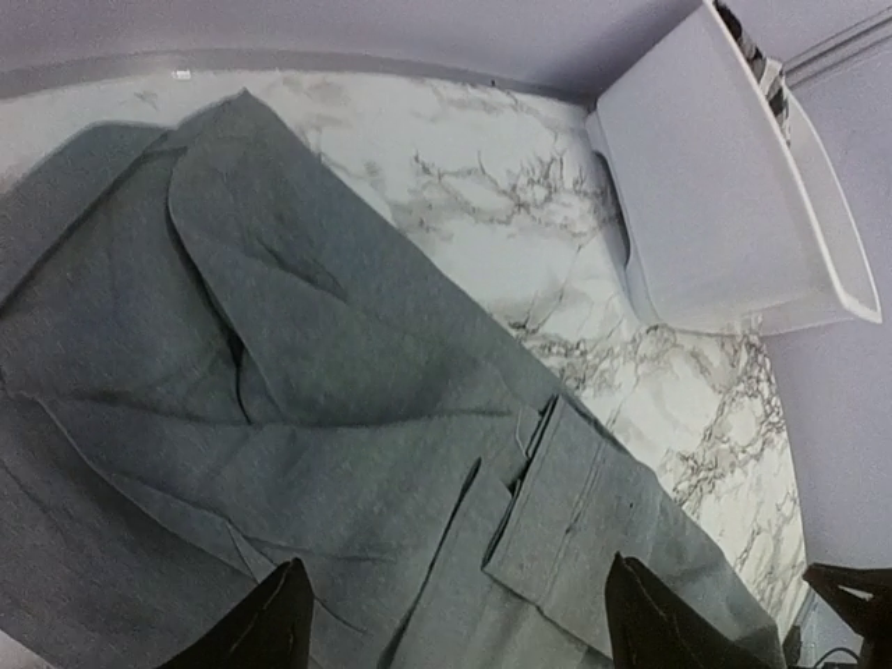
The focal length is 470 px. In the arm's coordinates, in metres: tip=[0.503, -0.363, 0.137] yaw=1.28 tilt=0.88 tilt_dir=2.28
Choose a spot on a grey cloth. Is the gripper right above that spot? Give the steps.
Grey cloth: pixel (248, 383)
Spot straight below the gripper: (325, 536)
Gap right in the image ~ -0.031 m
Gap up in the image ~ 0.062 m
Image right, in the arm's axes = (cos(yaw), sin(yaw)) = (cos(1.28), sin(1.28)) = (0.287, 0.958)
Image up, in the arm's axes = (-sin(yaw), cos(yaw)) = (-0.958, 0.287)
Move = gap right * image right + gap up * image up = -0.031 * (0.287, 0.958) + 0.062 * (-0.958, 0.287) = (-0.068, -0.012) m
New position = tip + move = (0.503, -0.363) + (-0.068, -0.012) = (0.435, -0.375) m
Length of the move = sqrt((-0.068)**2 + (-0.012)**2) = 0.069 m
Lined up (within 0.02 m)? 0.069 >= 0.02, so no
